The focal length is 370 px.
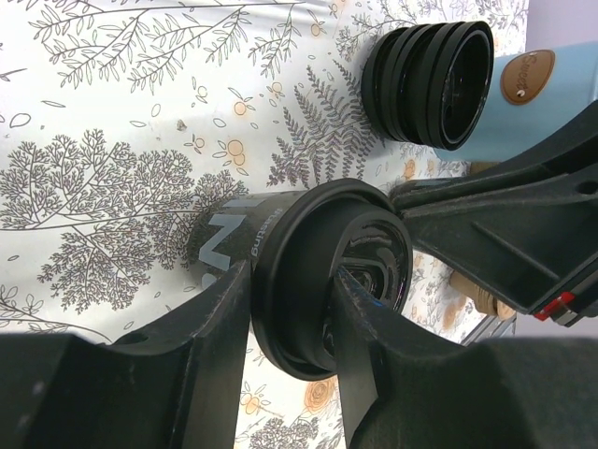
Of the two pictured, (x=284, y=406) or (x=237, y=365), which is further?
(x=284, y=406)

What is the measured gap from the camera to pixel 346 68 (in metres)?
0.28

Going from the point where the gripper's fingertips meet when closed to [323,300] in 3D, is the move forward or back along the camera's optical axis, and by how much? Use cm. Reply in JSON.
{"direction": "back", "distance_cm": 1.8}

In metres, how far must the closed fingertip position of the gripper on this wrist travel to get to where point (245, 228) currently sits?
0.03

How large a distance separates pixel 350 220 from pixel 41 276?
5.59 inches

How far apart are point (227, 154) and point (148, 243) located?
7.1 cm

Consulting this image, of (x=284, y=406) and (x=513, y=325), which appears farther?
(x=513, y=325)

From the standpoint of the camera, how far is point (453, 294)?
0.50 metres

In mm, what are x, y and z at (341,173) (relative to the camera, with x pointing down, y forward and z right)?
(-44, 300, 41)

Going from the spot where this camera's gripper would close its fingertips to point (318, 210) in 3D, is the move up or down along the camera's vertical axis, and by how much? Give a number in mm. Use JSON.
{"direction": "up", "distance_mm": 25}

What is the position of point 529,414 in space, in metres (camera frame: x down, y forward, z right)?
(0.015, 0.029, 0.019)

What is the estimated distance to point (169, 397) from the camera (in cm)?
5.4

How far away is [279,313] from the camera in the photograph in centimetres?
14.0

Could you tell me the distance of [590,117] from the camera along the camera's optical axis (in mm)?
181

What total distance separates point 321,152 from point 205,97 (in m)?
0.10

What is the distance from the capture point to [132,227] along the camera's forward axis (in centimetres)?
19.1

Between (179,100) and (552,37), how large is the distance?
0.62m

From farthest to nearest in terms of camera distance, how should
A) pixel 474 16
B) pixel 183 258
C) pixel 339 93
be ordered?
pixel 474 16, pixel 339 93, pixel 183 258

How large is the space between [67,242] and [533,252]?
222mm

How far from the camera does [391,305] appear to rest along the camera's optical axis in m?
0.17

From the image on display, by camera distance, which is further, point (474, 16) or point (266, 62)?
point (474, 16)

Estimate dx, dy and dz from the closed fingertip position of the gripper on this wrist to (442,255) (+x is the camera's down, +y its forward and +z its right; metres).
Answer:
(-0.004, 0.030, 0.075)

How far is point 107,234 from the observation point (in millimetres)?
184

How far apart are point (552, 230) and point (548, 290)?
3.0cm

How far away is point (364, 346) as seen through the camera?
7.3 centimetres

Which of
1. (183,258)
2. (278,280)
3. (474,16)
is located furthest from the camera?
(474,16)

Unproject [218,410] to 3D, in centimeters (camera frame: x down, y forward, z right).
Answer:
(4.3, 8.5, -1.7)
